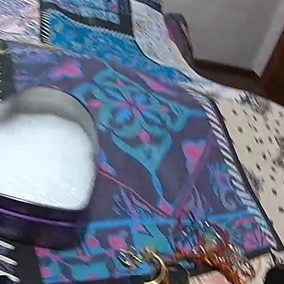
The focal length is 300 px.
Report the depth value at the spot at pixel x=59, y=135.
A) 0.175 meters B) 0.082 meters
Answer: A
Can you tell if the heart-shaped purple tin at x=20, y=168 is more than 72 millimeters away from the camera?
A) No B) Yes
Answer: B
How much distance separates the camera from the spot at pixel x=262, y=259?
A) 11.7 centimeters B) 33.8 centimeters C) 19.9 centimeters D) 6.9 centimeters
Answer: C
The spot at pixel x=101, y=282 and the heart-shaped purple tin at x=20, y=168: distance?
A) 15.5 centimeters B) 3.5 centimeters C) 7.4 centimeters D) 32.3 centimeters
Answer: C
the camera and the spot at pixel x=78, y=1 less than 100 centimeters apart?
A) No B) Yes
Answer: B
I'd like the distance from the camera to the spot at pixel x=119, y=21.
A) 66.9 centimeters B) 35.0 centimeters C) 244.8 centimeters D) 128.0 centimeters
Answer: A
